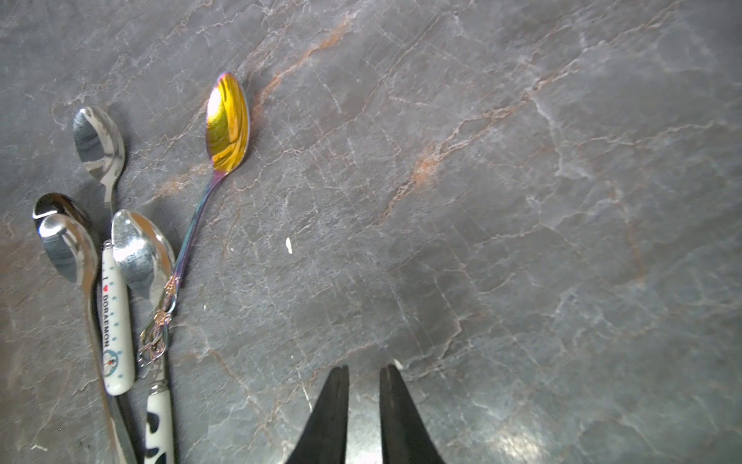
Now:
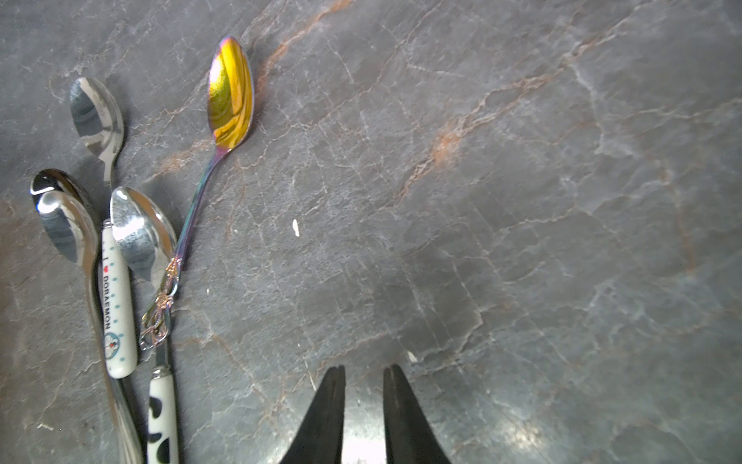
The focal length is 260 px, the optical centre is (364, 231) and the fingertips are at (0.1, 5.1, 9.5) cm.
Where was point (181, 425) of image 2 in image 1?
[178, 440]
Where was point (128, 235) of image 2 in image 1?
[128, 255]
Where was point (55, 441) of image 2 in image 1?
[49, 461]
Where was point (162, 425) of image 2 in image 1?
[159, 440]
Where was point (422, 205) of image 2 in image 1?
[405, 223]
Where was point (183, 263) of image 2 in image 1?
[181, 280]
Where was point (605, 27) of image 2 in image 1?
[559, 66]
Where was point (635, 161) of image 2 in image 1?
[590, 182]
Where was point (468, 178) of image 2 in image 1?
[445, 198]
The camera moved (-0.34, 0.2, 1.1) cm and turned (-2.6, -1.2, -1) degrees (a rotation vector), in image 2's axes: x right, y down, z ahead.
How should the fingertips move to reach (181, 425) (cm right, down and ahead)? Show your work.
Match in image 1: (178, 440)
Lens distortion: small
Corrected for the turn = (178, 440) rotated by (2.6, 1.2, 1) degrees = (189, 415)
Disparity in y = 415 - 425 = -10 px
Pixels from centre = 415 - 231 = 184 px
Depth = (focal length * move down - pixels from centre * move ahead) / disparity = (260 * 0.2 - 184 * 1.1) / (-10) = (52 - 202.4) / (-10) = -150.4 / (-10) = 15.0 cm
Right of the camera ~ -10.5 cm
Down from the camera ~ 10.5 cm
From the fingertips = (right, down, depth) - fingertips = (-10.5, 10.5, 15.0) - (0.1, 5.1, 9.5) = (-10.6, 5.4, 5.5) cm
Between the fingers? no
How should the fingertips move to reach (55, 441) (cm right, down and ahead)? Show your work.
Match in image 1: (49, 461)
Lens distortion: small
Corrected for the turn = (49, 461) rotated by (2.6, 1.2, 1) degrees = (70, 431)
Disparity in x = 70 - 55 = 15 px
Pixels from centre = 70 - 364 = -294 px
Depth = (focal length * move right - pixels from centre * move ahead) / disparity = (260 * (-0.34) - (-294) * 1.1) / 15 = (-88.4 - (-323.4)) / 15 = 235 / 15 = 15.7 cm
Right of the camera ~ -18.7 cm
Down from the camera ~ 11.9 cm
From the fingertips = (right, down, depth) - fingertips = (-18.7, 11.9, 15.7) - (0.1, 5.1, 9.5) = (-18.8, 6.8, 6.2) cm
Between the fingers? no
